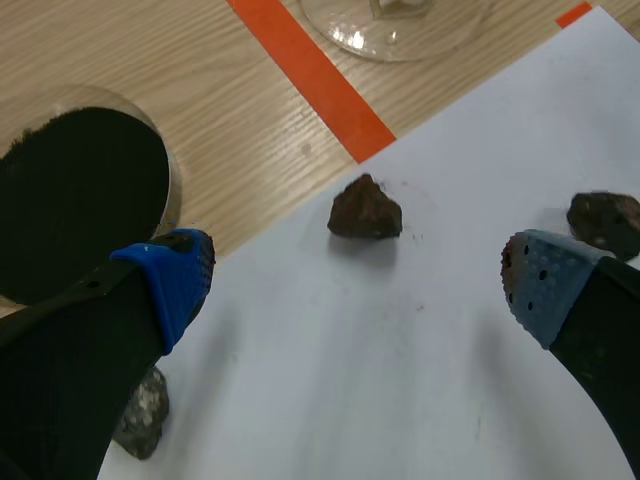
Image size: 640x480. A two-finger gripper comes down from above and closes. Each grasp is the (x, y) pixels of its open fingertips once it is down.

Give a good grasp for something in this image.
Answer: [[285, 210], [443, 225]]

